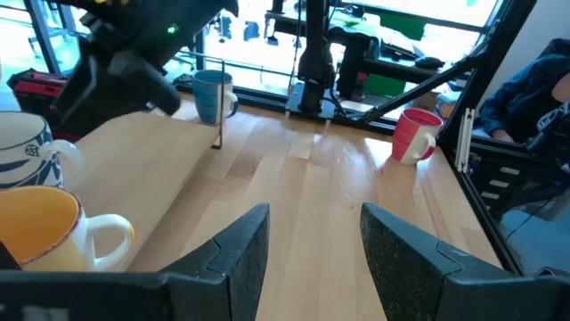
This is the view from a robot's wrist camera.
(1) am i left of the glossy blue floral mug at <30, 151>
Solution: no
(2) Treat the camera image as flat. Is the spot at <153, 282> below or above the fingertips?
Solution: below
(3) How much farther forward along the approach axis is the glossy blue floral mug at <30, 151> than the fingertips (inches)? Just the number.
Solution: 6.9
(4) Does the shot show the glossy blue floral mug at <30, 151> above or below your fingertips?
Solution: above
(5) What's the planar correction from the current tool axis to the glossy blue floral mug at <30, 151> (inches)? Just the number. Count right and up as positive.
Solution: -10.5, -1.2
